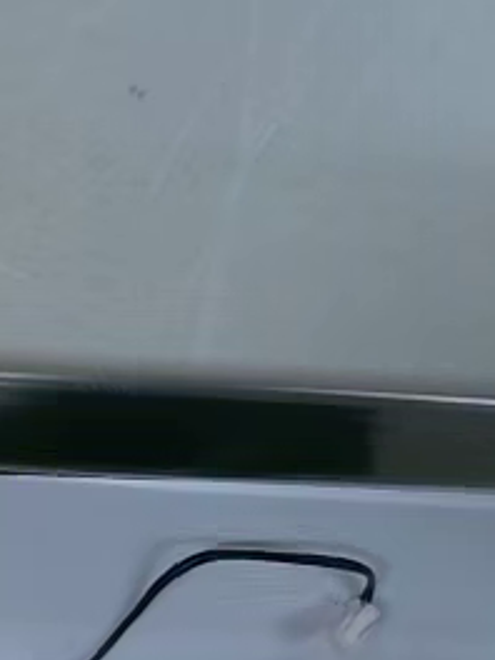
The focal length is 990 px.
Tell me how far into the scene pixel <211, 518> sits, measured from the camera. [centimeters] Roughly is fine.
Approximately 15 centimeters.
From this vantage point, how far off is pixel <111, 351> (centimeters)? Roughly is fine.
Approximately 14 centimeters.
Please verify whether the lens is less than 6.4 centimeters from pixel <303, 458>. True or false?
False.
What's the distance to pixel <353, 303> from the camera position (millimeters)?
Approximately 148 millimeters.
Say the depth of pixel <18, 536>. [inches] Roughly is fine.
Approximately 6 inches.
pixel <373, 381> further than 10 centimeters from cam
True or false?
True.
